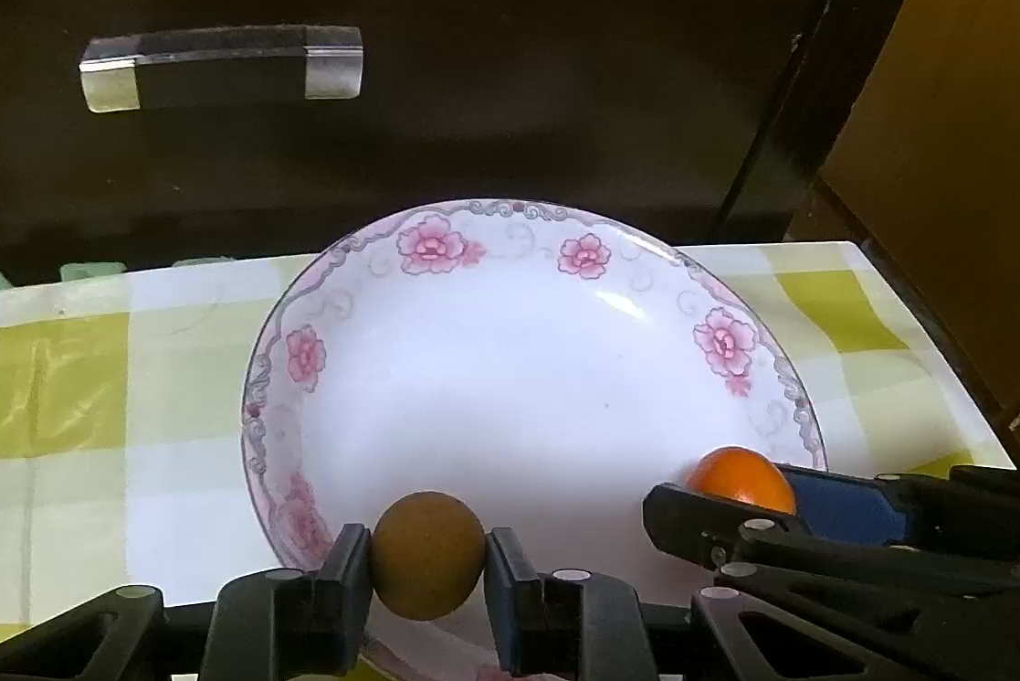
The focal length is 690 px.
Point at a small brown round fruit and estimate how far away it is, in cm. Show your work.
Pixel: (426, 552)
Edge pixels: (427, 492), (427, 619)
Apparent size = 619 - 492 = 127 px
Physical size ≈ 2.8 cm
Distance from the camera = focal length × physical size / apparent size = 690 × 2.8 / 127 = 15.2 cm
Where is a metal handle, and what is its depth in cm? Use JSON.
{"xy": [214, 65], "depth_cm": 18.4}
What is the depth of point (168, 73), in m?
0.18
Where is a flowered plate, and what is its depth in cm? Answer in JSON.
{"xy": [538, 362], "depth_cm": 23.7}
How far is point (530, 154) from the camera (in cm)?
25.5
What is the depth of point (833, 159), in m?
0.75
